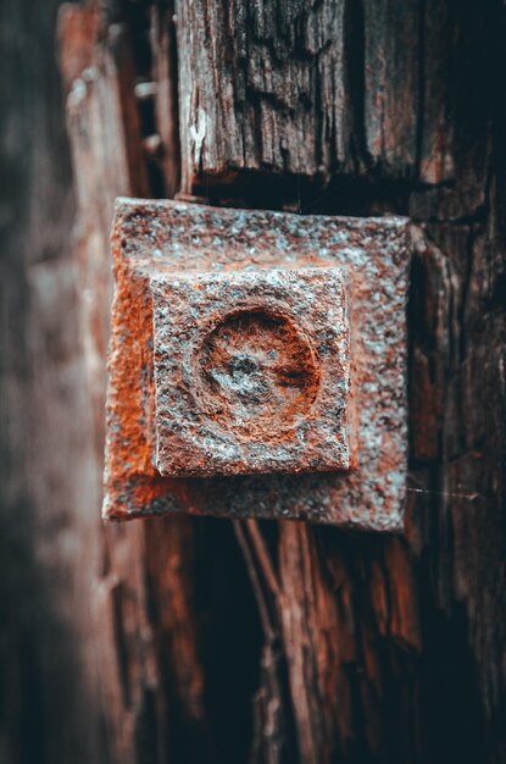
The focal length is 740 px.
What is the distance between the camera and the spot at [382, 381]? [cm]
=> approx. 18.7 cm
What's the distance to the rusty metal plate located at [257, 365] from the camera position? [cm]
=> approx. 17.6 cm
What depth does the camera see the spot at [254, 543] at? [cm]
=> approx. 22.0 cm
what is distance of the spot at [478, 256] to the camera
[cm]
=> approx. 19.8 cm
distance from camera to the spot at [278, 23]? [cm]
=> approx. 18.6 cm
